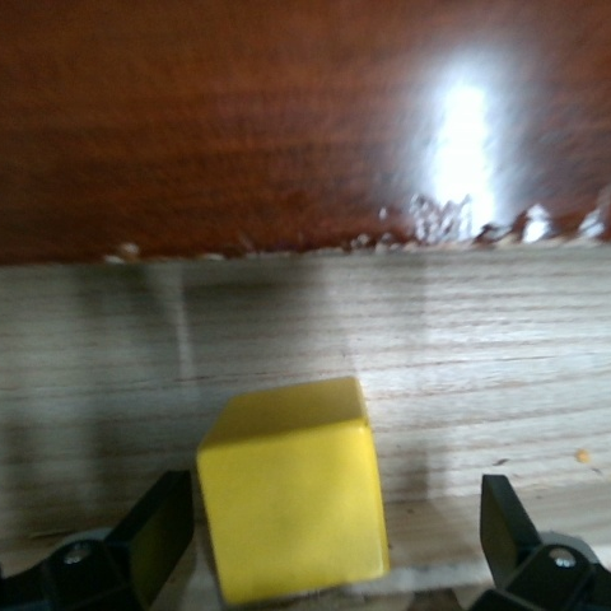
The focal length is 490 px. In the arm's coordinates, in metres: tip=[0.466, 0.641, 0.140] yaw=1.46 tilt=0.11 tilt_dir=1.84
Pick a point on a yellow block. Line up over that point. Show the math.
Yellow block: at (287, 457)
Where the gripper would land: (341, 486)
Offset right in the image: about -0.016 m
Offset up in the image: about 0.020 m
Image right, in the arm's axes = (cos(yaw), sin(yaw)) = (cos(1.46), sin(1.46)) = (0.111, 0.994)
Image up, in the arm's axes = (-sin(yaw), cos(yaw)) = (-0.994, 0.111)
Move = offset right * image right + offset up * image up = -0.016 * (0.111, 0.994) + 0.020 * (-0.994, 0.111) = (-0.022, -0.014) m
New position = tip + move = (0.466, 0.641) + (-0.022, -0.014) = (0.444, 0.627) m
Length of the move = sqrt((-0.022)^2 + (-0.014)^2) = 0.026 m
Lined up to begin with (within 0.02 m)? 0.026 >= 0.02, so no
